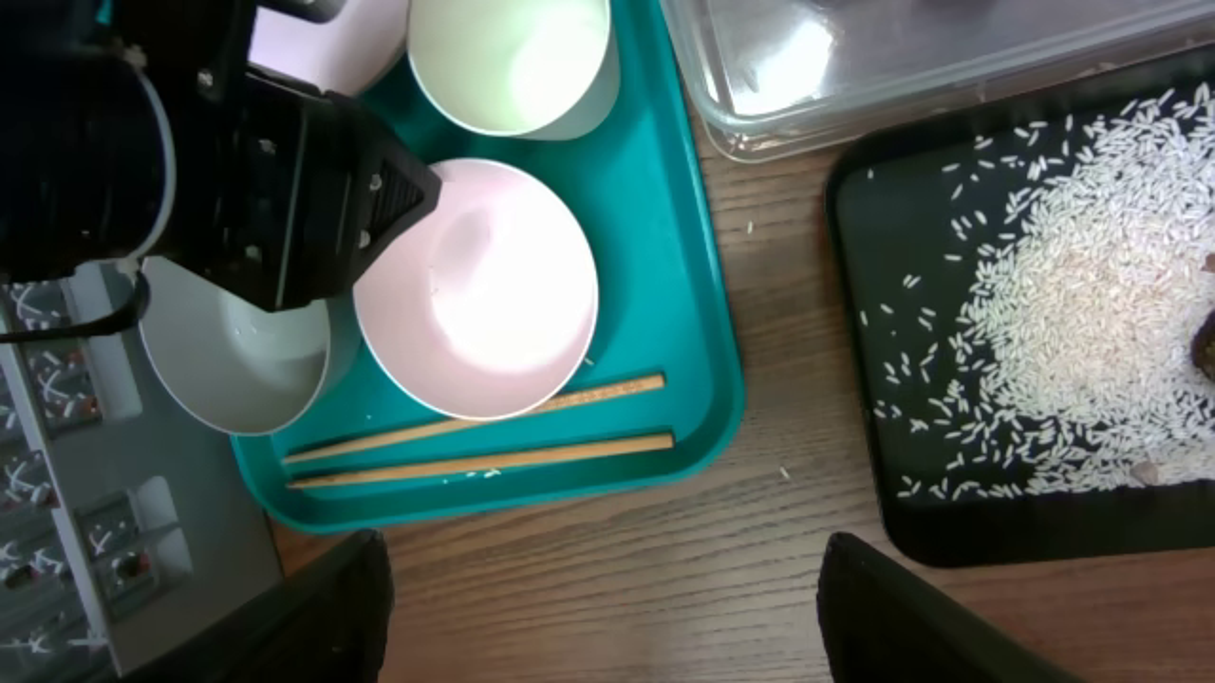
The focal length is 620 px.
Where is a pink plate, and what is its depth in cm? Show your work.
Location: (479, 291)
Edges: (418, 401), (552, 194)
Apparent size = √((552 - 418)² + (401 - 194)²) = 247 px
True size ≈ 12.1 cm
Depth = focal length × true size / apparent size = 620 × 12.1 / 247 = 30.4 cm
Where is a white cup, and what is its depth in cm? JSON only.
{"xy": [513, 57], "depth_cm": 23.4}
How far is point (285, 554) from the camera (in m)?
0.40
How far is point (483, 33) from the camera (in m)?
0.23
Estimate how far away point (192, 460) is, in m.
0.35
